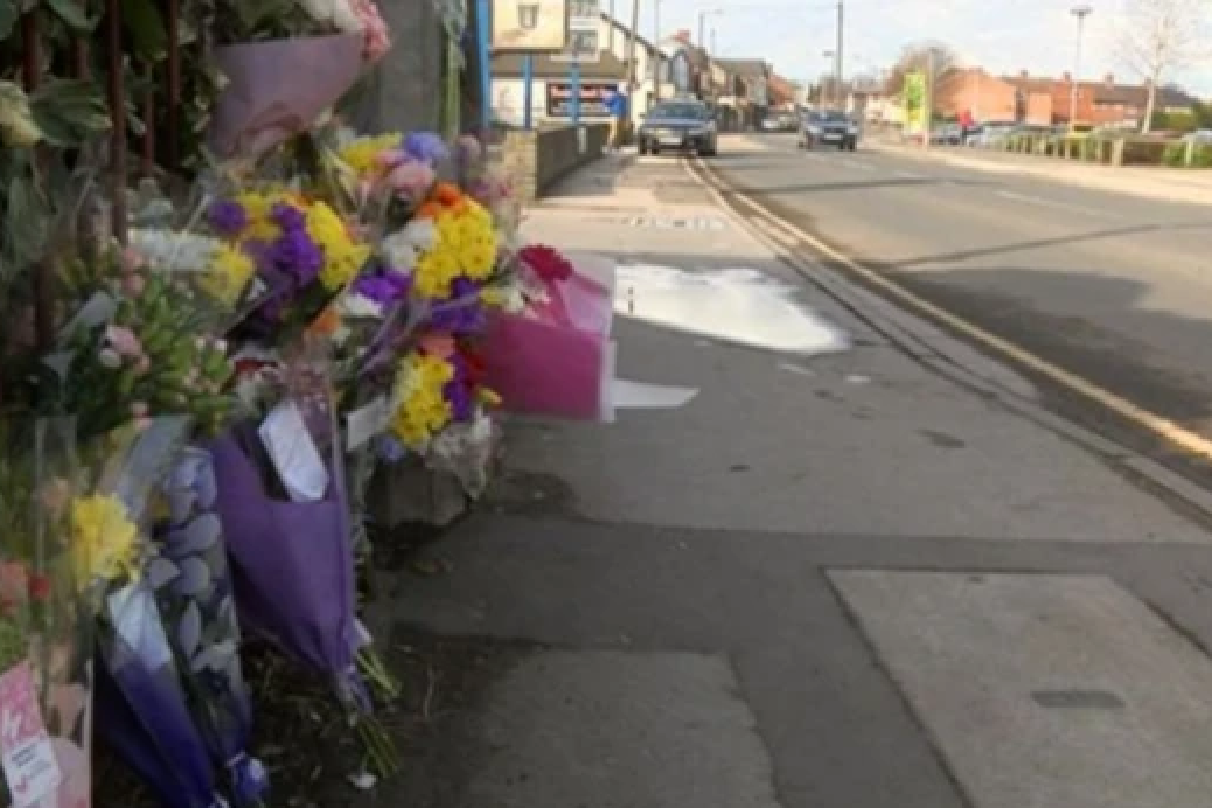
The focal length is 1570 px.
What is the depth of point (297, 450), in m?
3.295
